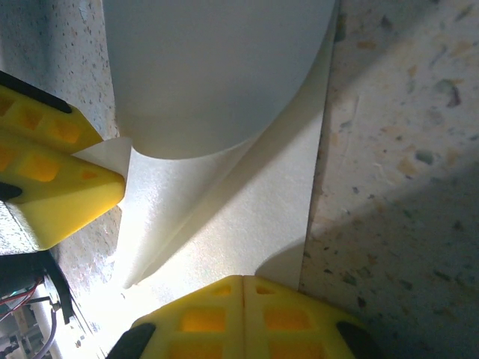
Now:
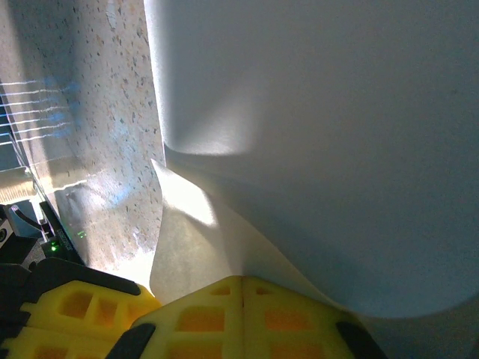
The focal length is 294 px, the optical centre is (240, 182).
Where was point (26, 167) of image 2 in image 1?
hidden
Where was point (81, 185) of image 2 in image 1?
hidden
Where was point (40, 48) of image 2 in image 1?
[21, 45]
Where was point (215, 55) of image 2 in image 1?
[158, 35]
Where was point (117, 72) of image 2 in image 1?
[88, 59]
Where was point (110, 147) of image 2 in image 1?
hidden
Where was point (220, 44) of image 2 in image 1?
[160, 26]
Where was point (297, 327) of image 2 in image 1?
on the gripper
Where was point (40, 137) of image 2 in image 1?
hidden
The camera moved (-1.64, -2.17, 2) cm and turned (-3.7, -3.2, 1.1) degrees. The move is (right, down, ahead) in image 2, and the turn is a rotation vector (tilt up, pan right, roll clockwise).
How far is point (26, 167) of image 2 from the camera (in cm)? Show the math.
In image 1: hidden, so can't triangulate
Depth by eye ≈ 48.8 cm
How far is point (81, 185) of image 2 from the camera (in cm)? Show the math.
In image 1: hidden, so can't triangulate
Depth by eye ≈ 22.9 cm
